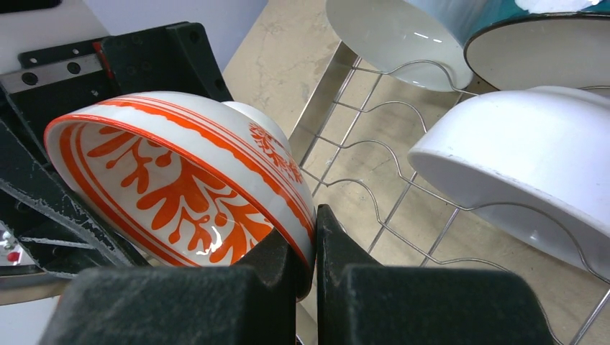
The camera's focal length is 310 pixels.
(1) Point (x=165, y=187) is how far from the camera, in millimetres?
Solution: 159 mm
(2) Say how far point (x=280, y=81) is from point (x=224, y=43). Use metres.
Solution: 0.259 m
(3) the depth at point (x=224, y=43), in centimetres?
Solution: 66.2 cm
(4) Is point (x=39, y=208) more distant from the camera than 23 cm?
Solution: No
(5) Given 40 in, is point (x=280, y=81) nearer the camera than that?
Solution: Yes
